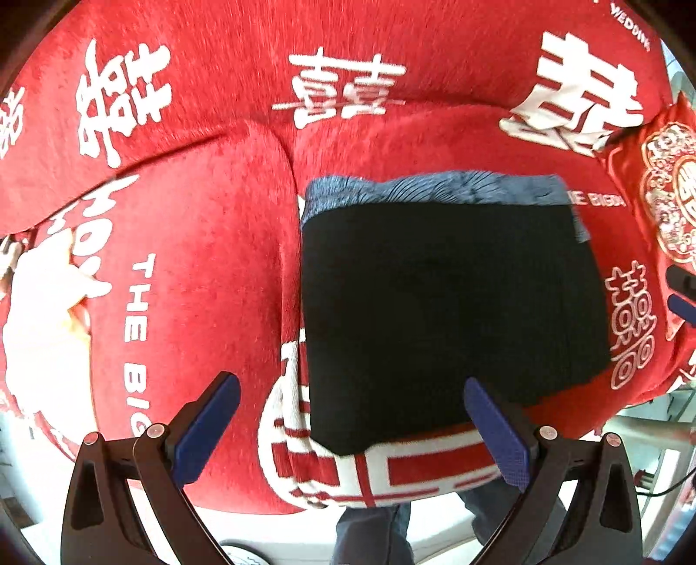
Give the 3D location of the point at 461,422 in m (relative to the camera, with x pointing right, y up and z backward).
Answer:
(0.079, -0.091, -0.164)

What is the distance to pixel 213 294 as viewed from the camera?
24.6cm

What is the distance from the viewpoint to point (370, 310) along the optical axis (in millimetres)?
172

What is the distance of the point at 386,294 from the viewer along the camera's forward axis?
17.3cm

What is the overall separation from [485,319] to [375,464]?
165mm

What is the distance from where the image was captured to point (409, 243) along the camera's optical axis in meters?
0.18

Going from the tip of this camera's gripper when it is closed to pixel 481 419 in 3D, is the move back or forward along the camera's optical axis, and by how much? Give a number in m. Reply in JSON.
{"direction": "back", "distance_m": 0.038}

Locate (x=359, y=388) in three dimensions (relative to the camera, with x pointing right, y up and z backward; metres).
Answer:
(0.006, -0.061, -0.168)

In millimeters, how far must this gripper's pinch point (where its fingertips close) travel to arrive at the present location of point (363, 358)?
40

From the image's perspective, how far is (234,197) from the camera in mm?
286

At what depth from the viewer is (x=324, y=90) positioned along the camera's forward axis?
0.29 metres

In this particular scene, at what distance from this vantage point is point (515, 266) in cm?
17.3

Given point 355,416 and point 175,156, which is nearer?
point 355,416

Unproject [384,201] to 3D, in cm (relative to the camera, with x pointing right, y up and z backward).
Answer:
(2.5, 6.6, -18.3)

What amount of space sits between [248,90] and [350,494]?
50.3cm

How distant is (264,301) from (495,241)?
21.4cm

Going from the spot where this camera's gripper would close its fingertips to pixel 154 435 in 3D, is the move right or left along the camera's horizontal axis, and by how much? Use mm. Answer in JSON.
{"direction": "left", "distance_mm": 66}

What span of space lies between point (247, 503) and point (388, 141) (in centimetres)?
45.3

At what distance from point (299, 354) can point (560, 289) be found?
24.0 centimetres

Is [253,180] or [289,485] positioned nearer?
[289,485]

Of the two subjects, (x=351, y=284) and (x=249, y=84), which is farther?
(x=249, y=84)

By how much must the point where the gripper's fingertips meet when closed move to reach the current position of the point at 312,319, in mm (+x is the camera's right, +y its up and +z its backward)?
(-25, 18, -48)

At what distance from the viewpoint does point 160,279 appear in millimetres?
243

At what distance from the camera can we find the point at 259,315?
0.823ft

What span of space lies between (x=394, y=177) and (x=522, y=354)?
0.22 meters
